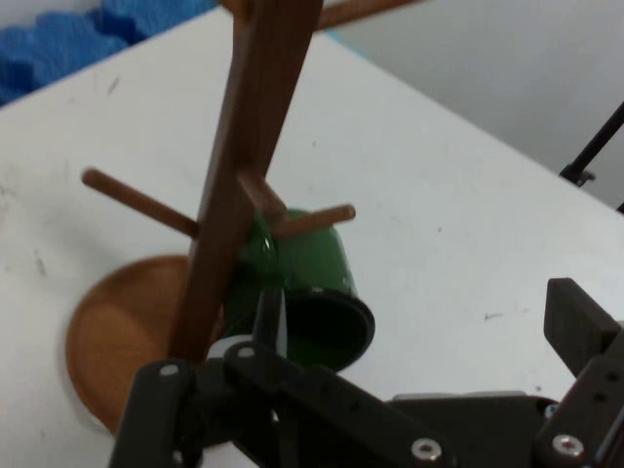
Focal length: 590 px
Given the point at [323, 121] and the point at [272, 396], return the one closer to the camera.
point at [272, 396]
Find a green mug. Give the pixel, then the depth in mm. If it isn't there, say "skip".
[318, 283], 303 mm
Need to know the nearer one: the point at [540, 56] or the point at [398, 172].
point at [398, 172]
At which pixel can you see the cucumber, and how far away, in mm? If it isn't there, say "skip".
skip
